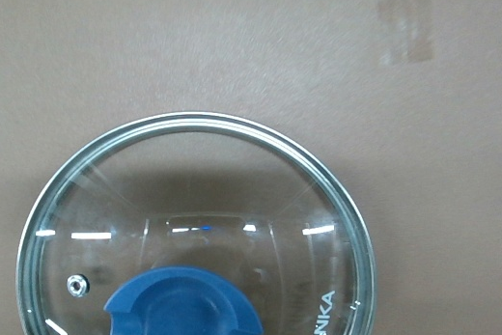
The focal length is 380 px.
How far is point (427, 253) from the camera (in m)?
0.182
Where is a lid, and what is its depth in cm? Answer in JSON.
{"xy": [213, 193], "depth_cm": 18.0}
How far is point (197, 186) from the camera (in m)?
0.179
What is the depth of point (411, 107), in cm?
16.9
